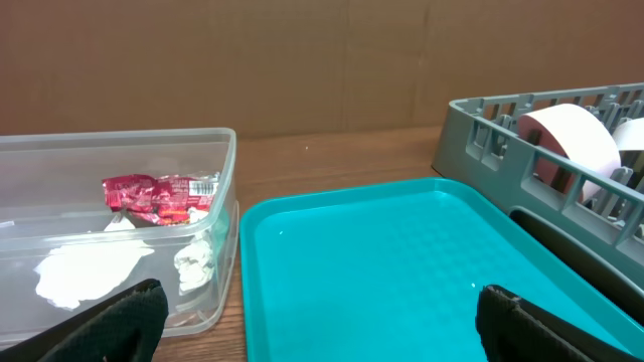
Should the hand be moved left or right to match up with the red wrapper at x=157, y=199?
left
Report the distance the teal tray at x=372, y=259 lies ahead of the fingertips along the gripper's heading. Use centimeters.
19.7 centimeters
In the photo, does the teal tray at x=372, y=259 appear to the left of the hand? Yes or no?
no
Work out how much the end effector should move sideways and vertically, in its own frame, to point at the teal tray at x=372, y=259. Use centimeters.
right by 5.2 centimeters / down by 14.8 centimeters
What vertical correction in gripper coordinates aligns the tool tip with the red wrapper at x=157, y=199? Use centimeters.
down by 11.2 centimeters
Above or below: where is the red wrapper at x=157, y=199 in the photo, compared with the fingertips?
above
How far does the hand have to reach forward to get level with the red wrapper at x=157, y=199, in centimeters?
25.8 centimeters
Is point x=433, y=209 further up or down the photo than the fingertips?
up
